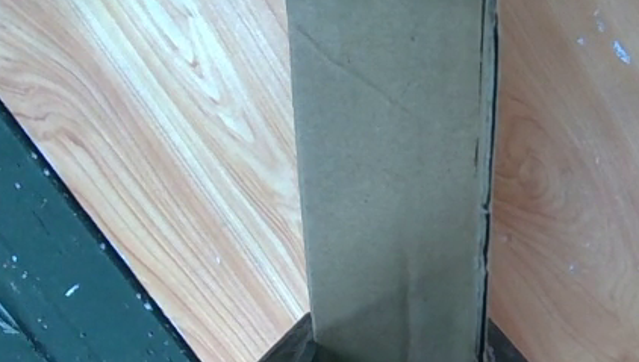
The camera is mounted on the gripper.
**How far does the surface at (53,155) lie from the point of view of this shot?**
roughly 11.2 inches

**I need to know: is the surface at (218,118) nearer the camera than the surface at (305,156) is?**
no

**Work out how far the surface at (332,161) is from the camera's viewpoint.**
roughly 4.2 inches

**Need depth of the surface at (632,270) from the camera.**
roughly 8.9 inches

